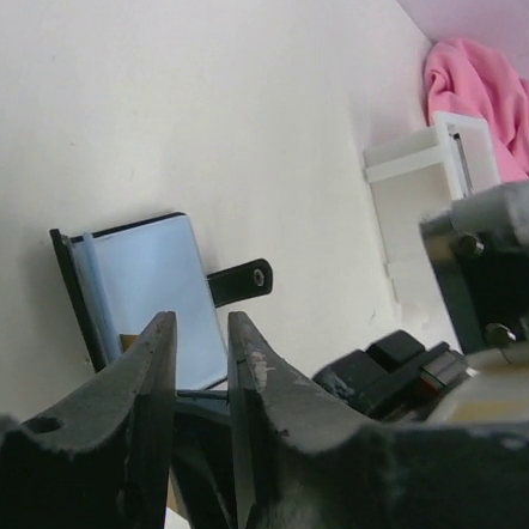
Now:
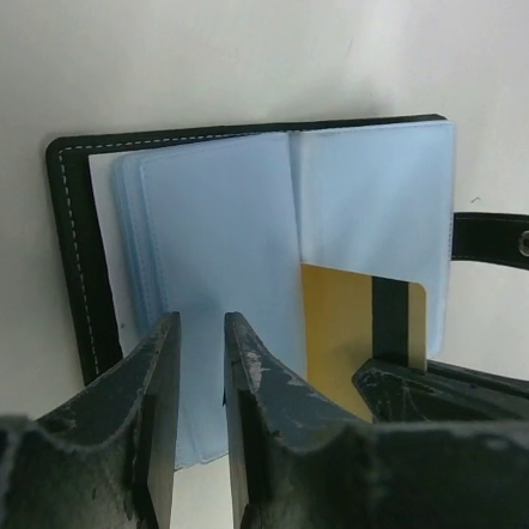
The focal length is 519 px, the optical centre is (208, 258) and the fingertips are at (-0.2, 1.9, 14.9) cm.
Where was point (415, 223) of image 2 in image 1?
[181, 288]
